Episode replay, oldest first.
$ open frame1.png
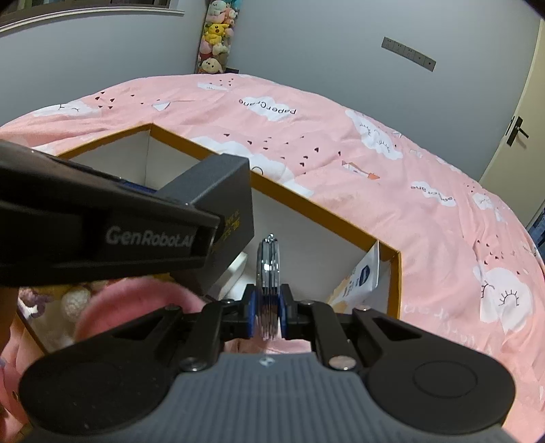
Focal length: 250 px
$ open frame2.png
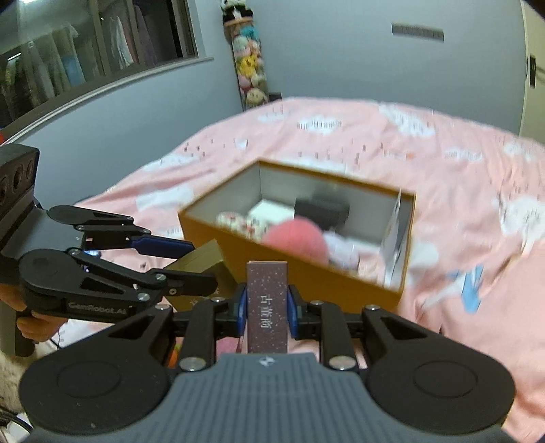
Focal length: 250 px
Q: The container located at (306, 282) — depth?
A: 266 mm
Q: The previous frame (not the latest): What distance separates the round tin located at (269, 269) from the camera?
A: 129 mm
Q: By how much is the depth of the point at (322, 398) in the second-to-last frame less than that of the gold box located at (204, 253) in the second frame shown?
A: 159 mm
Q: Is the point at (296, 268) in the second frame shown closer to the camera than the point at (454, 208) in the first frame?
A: Yes
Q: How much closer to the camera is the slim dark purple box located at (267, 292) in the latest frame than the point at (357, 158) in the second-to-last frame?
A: 435 mm
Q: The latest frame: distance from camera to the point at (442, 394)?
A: 37 mm
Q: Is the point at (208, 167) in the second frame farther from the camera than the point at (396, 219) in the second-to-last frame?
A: Yes
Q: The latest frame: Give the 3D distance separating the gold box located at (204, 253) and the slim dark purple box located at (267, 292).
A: 92 mm
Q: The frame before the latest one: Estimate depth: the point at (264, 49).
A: 1715 mm
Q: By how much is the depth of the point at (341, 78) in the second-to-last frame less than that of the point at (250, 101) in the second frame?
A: 527 mm
